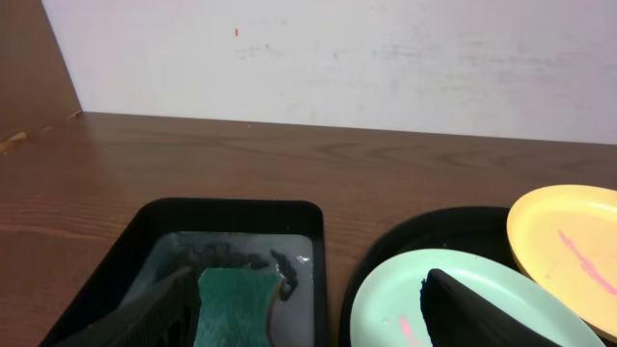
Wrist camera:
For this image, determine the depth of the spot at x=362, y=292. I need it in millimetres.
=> 265
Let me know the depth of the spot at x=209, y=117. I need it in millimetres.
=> 625
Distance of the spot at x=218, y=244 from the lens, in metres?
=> 0.336
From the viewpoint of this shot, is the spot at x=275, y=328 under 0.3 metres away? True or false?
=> true
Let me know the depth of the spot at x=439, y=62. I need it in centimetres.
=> 52.6
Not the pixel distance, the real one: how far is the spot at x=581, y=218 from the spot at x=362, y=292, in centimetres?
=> 28.5
